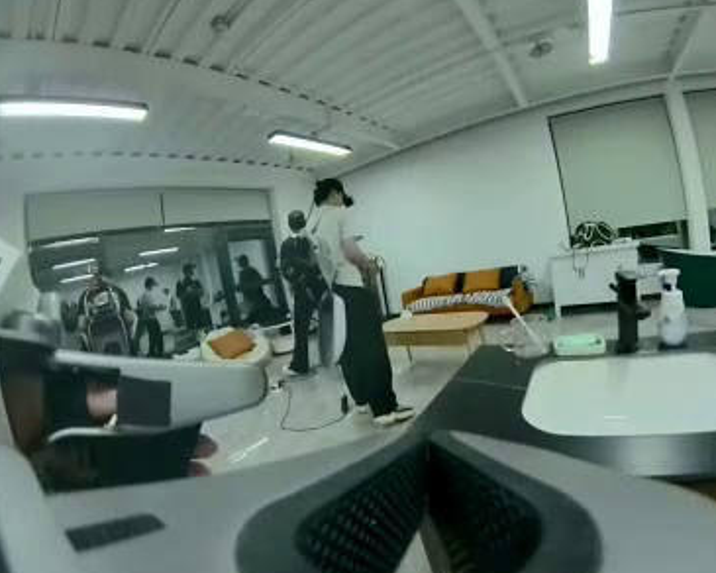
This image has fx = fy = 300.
Input: is pixel x=589, y=201 behind pixel x=191, y=334 depth-wise
[1] Yes
[2] No
Output: [2] No
Input: is pixel x=271, y=299 behind pixel x=613, y=391 depth-wise
[1] Yes
[2] No
Output: [1] Yes
Input: is pixel x=267, y=246 behind pixel x=432, y=114 depth-wise
[1] No
[2] Yes
Output: [2] Yes
Input: Tell me the distance from the viewpoint to pixel x=234, y=261.
[1] 812 cm
[2] 482 cm
Output: [2] 482 cm
Input: How far do you reckon pixel x=234, y=261 is from pixel x=191, y=334?
[1] 131 cm
[2] 79 cm
Output: [1] 131 cm
Input: What is the true 3D distance from pixel x=267, y=246 to pixel x=271, y=299?
[1] 143 cm
[2] 59 cm
[3] 222 cm
[4] 92 cm
Output: [4] 92 cm
